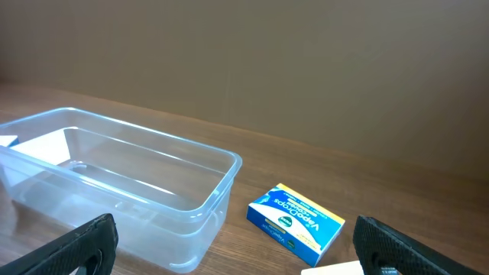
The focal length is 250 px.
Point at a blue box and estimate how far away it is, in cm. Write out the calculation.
Pixel: (298, 222)
Endpoints: (262, 195), (330, 244)
Span in pixels = √((330 - 262)² + (244 - 195)²) = 84 px
Real span ≈ 11.2 cm
Distance from the camera = focal length × real span / span in pixels = 250 × 11.2 / 84 = 33.3 cm
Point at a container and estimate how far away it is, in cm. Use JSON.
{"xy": [92, 165], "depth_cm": 42.7}
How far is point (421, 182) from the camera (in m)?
0.516
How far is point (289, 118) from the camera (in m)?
0.609
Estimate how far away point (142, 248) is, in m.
0.274
